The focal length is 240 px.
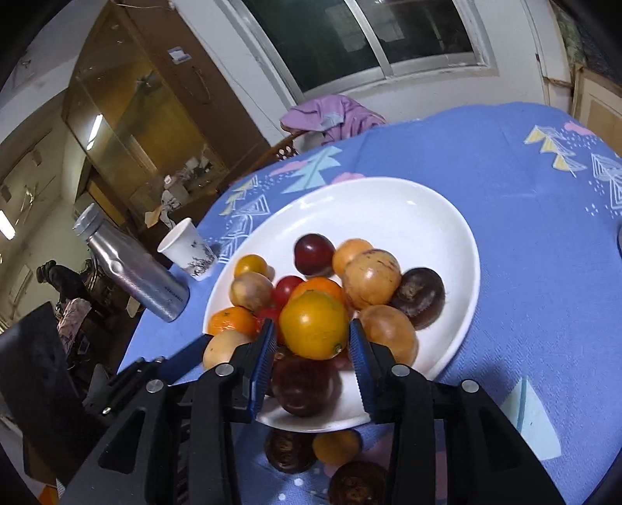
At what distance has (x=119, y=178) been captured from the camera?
1291 mm

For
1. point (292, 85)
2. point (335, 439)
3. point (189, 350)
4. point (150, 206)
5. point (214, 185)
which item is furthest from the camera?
point (150, 206)

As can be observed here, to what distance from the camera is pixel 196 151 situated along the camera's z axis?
1.319m

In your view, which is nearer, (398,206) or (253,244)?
(398,206)

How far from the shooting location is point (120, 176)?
1.276 m

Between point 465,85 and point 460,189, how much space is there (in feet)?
3.574

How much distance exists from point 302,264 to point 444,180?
0.197 meters

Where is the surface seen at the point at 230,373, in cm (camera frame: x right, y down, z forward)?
(-2.9, 3.9, 7.6)

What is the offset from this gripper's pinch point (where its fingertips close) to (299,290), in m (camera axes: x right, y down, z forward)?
(-0.011, -0.018, 0.045)

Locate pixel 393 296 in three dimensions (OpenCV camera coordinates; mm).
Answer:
(54, 22, 153)

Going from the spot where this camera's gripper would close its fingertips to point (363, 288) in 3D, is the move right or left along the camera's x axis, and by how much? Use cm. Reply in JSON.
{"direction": "right", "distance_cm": 3.0}

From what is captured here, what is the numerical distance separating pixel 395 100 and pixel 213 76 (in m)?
0.969

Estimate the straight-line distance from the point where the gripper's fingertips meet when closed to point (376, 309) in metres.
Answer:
0.037

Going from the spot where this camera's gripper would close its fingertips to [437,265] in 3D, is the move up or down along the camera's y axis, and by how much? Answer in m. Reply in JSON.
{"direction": "up", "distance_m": 0.036}

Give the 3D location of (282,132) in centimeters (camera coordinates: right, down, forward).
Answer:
(-18.0, -78.8, 126.2)

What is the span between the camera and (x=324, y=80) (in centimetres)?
107.1

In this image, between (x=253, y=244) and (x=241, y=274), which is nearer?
(x=241, y=274)

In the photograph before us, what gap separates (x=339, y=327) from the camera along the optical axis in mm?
119

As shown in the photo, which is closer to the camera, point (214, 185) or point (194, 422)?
point (194, 422)

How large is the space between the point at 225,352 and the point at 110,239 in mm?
253

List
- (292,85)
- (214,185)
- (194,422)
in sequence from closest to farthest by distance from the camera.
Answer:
(194,422), (214,185), (292,85)

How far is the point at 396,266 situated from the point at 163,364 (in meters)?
0.178

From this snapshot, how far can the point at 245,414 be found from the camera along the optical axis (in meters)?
0.066

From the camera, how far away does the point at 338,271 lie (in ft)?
0.652

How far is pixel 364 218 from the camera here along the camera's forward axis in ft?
0.819

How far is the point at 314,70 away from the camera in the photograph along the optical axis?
1032 mm

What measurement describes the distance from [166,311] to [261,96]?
128.0cm
